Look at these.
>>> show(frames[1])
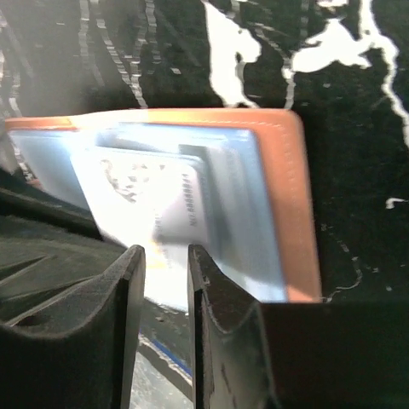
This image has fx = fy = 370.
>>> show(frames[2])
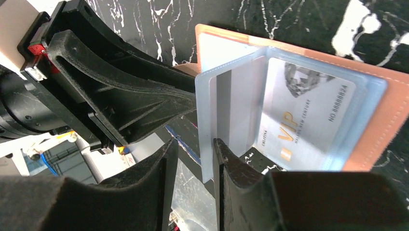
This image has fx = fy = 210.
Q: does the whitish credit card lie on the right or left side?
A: Right.
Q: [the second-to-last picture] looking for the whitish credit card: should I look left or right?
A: Left.
